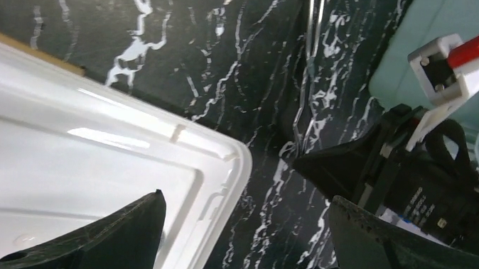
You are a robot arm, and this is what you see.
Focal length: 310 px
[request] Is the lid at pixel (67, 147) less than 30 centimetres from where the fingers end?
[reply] yes
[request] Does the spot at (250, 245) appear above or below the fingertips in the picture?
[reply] below
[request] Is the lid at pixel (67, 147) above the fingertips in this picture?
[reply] yes
